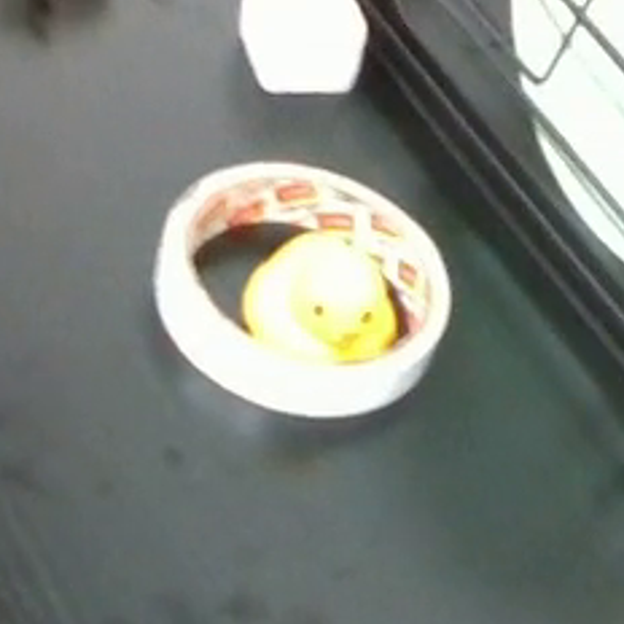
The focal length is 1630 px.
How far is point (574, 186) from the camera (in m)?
0.59
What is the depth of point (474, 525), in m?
0.51
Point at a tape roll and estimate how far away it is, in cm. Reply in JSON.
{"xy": [313, 197], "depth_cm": 54.7}
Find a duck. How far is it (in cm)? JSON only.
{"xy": [318, 302], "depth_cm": 51.1}
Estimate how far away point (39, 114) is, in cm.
55.3
